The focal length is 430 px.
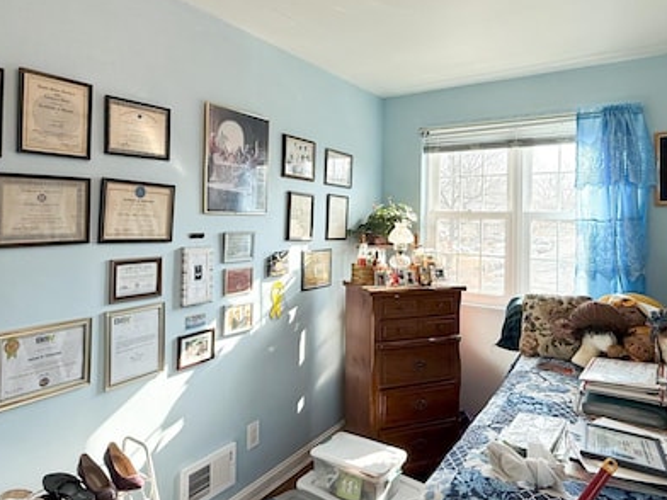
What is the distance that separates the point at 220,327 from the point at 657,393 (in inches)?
72.0

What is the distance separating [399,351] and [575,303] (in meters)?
1.03

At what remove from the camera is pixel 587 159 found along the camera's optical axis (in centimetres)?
259

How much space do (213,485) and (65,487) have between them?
89cm

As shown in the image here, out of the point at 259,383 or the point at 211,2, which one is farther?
the point at 259,383

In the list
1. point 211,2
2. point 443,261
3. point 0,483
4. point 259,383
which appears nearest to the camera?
point 0,483

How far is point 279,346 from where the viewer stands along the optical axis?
2.59 m

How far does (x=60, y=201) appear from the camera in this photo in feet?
5.08

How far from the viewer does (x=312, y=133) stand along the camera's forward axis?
2702 millimetres

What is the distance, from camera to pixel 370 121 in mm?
3265

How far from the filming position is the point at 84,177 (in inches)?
63.6

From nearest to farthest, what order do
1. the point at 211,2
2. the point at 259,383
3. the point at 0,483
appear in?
the point at 0,483
the point at 211,2
the point at 259,383

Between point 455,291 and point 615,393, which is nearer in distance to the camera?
point 615,393

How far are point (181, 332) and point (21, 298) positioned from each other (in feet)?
2.17

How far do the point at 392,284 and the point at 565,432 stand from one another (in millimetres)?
1397

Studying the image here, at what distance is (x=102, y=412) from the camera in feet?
5.74

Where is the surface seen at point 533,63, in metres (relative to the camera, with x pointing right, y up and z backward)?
(1.26, 1.18, -2.59)

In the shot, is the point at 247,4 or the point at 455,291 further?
the point at 455,291

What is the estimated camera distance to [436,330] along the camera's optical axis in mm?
2735

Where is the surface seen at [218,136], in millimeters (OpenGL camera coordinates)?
(-557, 563, -2097)

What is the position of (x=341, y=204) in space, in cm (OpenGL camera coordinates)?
(6, 33, -302)

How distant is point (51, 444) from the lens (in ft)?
5.27

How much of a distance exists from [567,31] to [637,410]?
179cm
